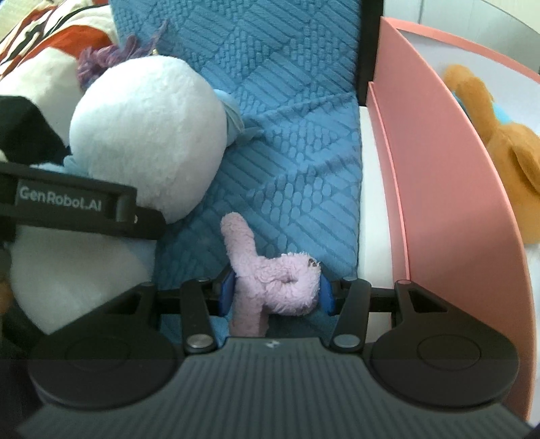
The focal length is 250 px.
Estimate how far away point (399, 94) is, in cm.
16.3
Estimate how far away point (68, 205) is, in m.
0.08
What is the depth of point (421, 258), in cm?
11.8
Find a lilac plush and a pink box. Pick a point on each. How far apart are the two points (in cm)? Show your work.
Lilac plush: at (273, 280), depth ≈ 11.7 cm
Pink box: at (439, 169), depth ≈ 10.5 cm
Gap across the image ≈ 10.2 cm
Depth gap = 11.7 - 10.5 = 1.2 cm
Total distance = √(gap across the image² + depth gap²) = √(10.2² + 1.2²) = 10.3 cm
